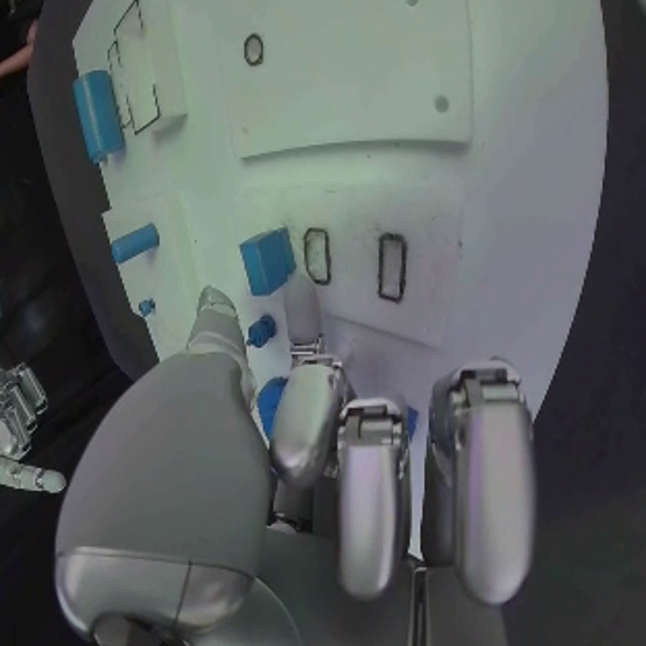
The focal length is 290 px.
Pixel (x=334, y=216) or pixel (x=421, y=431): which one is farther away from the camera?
pixel (x=421, y=431)
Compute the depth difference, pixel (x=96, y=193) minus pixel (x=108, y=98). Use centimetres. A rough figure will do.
approx. 11 centimeters
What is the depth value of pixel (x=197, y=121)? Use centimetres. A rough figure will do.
approx. 15 centimeters
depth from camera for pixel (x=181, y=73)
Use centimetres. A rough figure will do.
approx. 14 centimeters
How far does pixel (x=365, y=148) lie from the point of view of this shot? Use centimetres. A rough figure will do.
approx. 11 centimeters
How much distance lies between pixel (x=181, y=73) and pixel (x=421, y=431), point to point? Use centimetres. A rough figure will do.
approx. 22 centimeters
